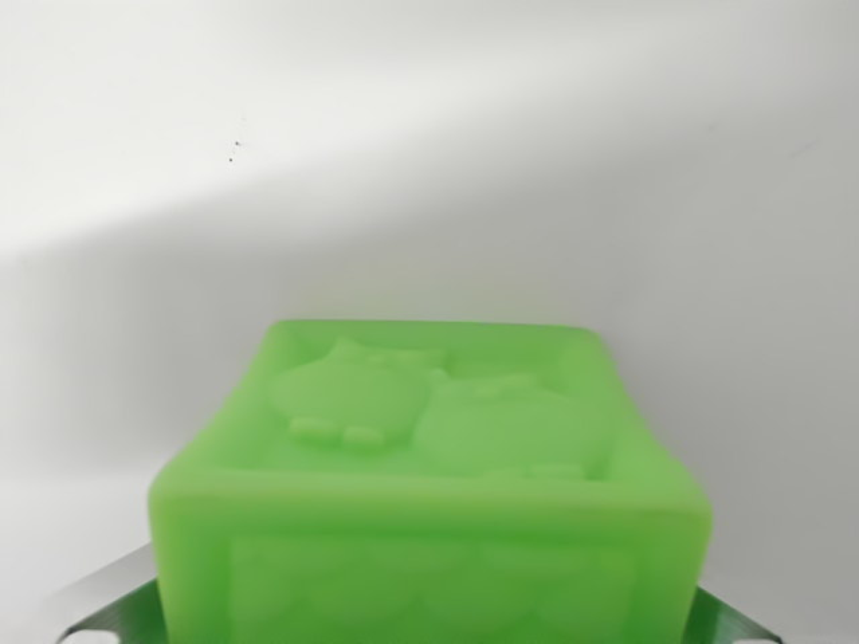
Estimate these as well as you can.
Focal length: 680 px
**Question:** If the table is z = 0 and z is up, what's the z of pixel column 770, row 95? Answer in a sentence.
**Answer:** Relative to the table, the height of pixel column 770, row 95 is 0.0 inches.

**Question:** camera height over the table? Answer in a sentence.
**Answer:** The lens's height over the table is 4.2 inches.

